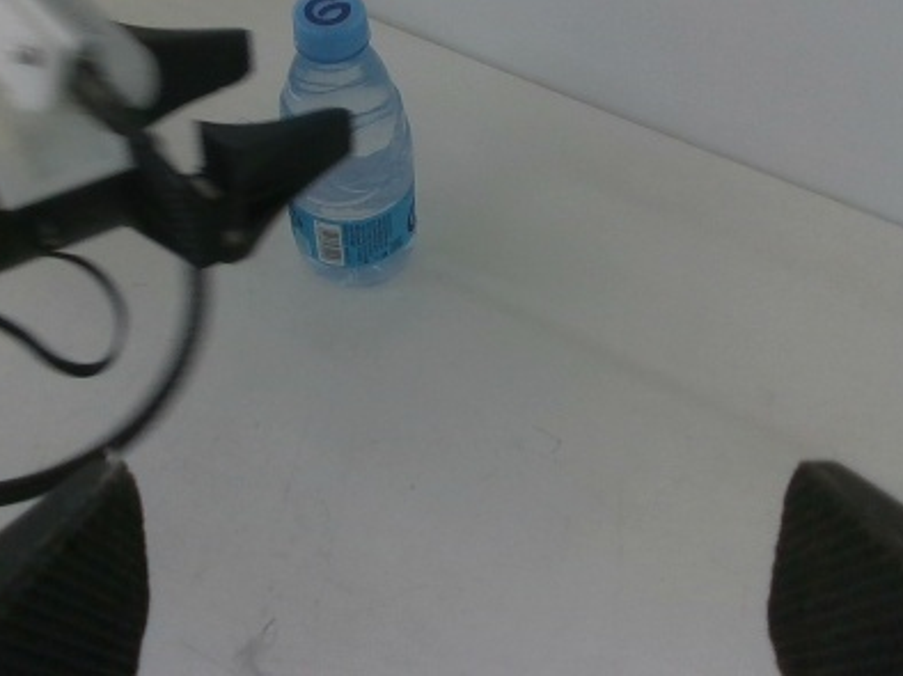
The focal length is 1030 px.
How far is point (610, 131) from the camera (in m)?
0.644
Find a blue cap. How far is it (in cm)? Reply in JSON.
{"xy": [328, 14], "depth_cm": 45.2}
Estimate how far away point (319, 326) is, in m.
0.558
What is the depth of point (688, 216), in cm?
60.1
